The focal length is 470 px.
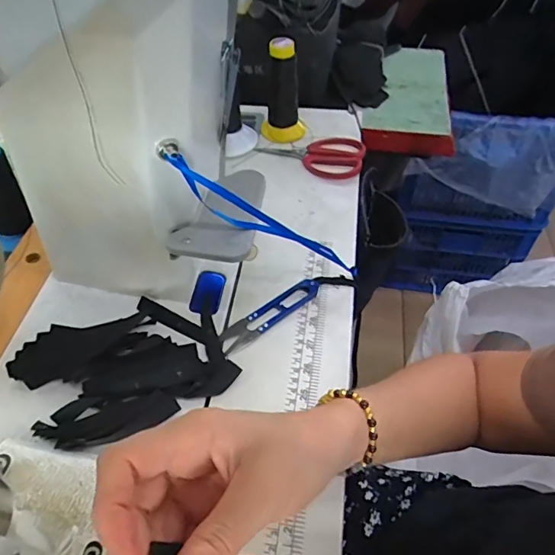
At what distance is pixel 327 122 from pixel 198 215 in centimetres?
42.3

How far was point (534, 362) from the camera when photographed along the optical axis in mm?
316

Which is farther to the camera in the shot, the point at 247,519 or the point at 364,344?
the point at 364,344

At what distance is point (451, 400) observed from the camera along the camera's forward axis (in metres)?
0.354

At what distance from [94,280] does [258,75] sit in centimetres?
45.7

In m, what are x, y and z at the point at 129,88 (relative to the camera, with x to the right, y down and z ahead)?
(-0.089, -0.113, 0.281)

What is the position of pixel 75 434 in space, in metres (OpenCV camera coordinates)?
(-0.155, 0.121, 0.362)

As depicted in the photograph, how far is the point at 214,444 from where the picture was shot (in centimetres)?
20.2

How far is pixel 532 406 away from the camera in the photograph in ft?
1.023

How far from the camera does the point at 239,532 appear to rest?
0.599 feet

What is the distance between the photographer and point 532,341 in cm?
96.2

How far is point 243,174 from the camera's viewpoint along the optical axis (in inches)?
18.05

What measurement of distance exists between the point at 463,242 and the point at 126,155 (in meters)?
1.402

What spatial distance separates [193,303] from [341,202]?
0.741 ft

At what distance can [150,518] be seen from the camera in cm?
19.9

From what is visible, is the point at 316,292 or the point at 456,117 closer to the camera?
the point at 316,292

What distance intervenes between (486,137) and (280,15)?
2.227 ft

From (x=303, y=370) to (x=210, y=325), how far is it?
0.096m

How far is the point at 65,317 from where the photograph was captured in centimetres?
42.9

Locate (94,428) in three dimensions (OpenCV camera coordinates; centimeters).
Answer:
(-14.3, 11.7, 36.7)

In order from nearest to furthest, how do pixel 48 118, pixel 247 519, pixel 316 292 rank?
pixel 247 519
pixel 48 118
pixel 316 292

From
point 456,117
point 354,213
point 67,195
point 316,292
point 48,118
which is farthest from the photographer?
point 456,117

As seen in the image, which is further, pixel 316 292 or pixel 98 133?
pixel 316 292
